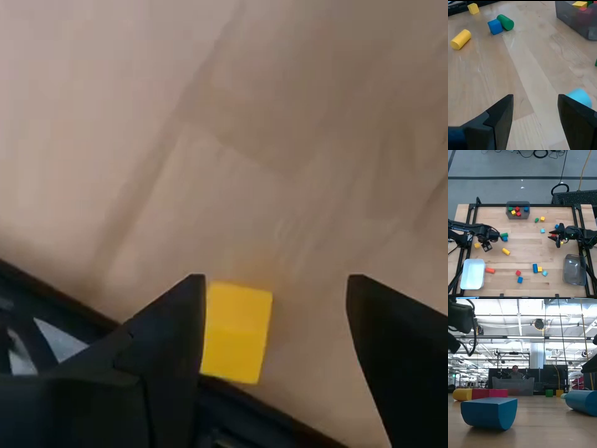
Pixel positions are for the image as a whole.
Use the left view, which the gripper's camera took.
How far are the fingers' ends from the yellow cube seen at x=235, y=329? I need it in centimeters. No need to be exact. 6 cm
